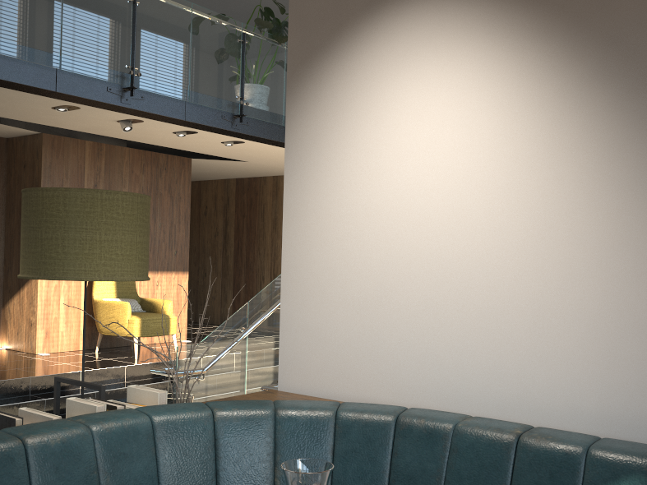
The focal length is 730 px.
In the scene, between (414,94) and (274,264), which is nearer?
(414,94)

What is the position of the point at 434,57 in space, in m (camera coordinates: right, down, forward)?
(0.33, -0.55, 2.16)

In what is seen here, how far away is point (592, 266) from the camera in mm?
1849

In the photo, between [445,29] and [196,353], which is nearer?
[445,29]

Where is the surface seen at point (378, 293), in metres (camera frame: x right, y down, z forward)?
(0.17, 0.16, 2.25)

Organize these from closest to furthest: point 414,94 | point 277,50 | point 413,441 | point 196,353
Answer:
point 413,441
point 414,94
point 196,353
point 277,50

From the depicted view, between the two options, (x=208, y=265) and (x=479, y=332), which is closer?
(x=479, y=332)

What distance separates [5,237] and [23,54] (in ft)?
12.4

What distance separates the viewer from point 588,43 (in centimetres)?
188

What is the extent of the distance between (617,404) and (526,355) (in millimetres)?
263

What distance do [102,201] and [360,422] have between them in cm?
111

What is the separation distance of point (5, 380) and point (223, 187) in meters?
6.96

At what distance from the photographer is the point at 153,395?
227cm

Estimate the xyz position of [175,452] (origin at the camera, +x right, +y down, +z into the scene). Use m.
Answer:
(-0.38, 0.54, 1.89)

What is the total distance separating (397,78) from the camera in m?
2.24

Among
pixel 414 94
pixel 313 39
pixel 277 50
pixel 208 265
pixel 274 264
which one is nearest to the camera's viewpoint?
pixel 414 94

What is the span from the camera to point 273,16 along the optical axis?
9550mm

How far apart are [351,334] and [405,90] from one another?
775mm

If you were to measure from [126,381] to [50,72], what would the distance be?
345cm

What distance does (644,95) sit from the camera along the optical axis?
179 centimetres

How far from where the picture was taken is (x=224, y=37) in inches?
321

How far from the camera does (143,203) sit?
2.53m

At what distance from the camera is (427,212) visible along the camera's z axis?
2156 mm
